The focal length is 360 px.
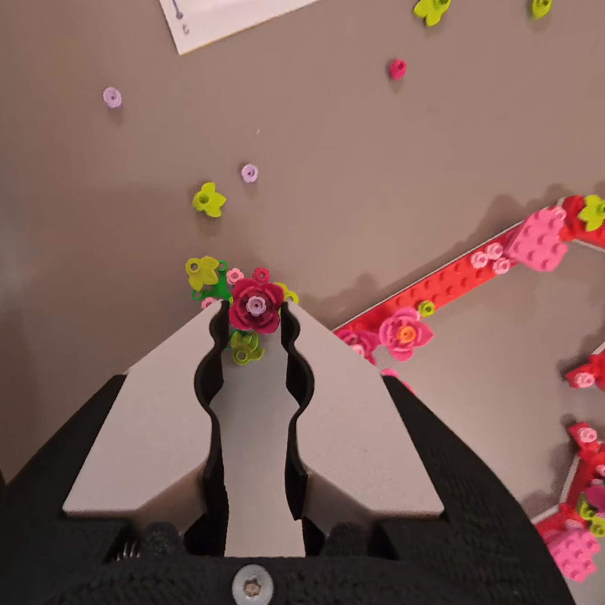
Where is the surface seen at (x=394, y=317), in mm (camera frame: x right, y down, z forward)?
(38, 8, 166)

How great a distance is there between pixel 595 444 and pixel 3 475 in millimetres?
310

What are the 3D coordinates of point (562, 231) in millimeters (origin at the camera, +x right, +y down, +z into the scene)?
(118, -31, 192)

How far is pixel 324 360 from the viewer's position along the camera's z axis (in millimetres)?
101

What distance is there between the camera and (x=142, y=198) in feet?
0.551

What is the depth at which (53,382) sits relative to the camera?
0.536ft

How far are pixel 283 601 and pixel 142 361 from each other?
70 millimetres

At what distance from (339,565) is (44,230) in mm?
184

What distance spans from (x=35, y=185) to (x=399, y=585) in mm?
200

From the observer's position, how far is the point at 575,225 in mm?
191

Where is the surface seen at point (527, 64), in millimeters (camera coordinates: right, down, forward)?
(100, -108, 195)

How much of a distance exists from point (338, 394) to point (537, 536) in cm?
4.3

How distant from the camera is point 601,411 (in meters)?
0.213

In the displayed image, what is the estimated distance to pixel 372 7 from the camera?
18.2 cm

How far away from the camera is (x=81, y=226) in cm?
16.3

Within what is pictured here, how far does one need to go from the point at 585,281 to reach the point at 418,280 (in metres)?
0.087

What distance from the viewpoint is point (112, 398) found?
8.0 centimetres

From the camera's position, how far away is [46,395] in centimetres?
16.3
